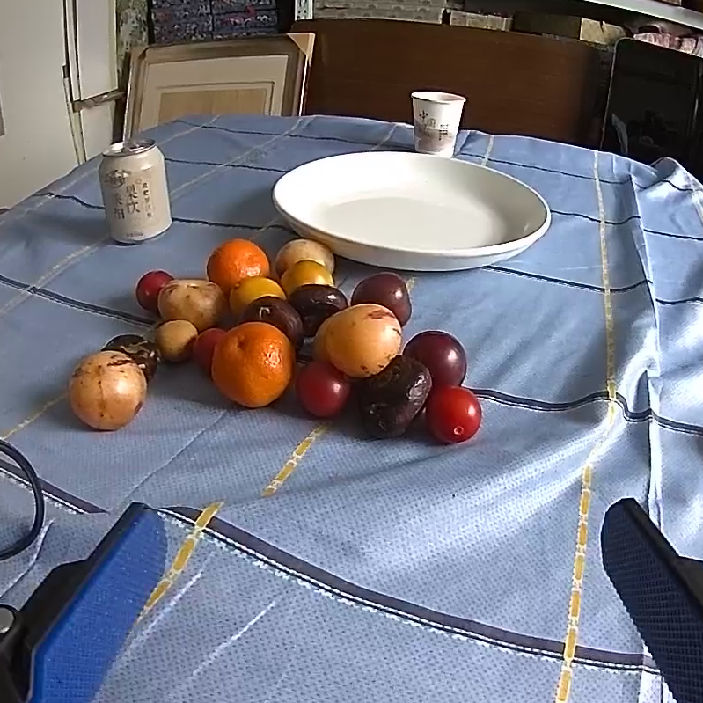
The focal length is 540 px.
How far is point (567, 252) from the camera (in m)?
0.486
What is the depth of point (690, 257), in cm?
49.5
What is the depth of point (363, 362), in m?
0.280
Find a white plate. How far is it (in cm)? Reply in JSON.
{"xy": [381, 208], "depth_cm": 53.3}
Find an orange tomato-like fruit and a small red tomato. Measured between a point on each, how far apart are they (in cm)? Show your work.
Orange tomato-like fruit: pixel (253, 359), depth ~ 28.1 cm
Small red tomato: pixel (454, 411), depth ~ 27.7 cm
Offset across the image ~ 10.9 cm
Depth offset = 28.1 - 27.7 = 0.4 cm
Total distance = sqrt(offset across the image**2 + depth offset**2) = sqrt(10.9**2 + 0.4**2) = 10.9 cm
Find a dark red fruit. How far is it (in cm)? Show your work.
Location: (439, 351)
Edge pixels: (419, 334), (462, 382)
Apparent size = sqrt((462 - 419)**2 + (382 - 334)**2) = 64 px
Real size ~ 3.6 cm
Depth = focal length * real size / apparent size = 540 * 3.6 / 64 = 30.4 cm
